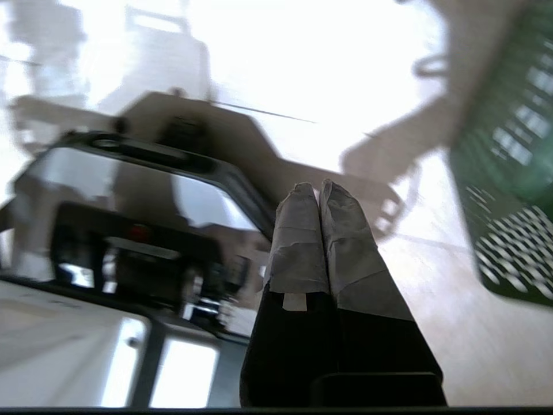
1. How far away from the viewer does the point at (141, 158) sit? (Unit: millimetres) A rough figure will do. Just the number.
576
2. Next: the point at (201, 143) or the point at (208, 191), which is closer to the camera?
point at (208, 191)
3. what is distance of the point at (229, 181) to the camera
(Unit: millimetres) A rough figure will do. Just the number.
564
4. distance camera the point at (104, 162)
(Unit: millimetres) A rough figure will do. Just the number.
556
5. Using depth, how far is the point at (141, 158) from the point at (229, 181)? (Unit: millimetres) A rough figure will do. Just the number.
140
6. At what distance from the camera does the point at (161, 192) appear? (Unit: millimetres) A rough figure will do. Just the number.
562
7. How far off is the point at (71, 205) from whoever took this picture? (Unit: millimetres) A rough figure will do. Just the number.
604
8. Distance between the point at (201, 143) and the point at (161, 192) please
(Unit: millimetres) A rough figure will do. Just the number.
215
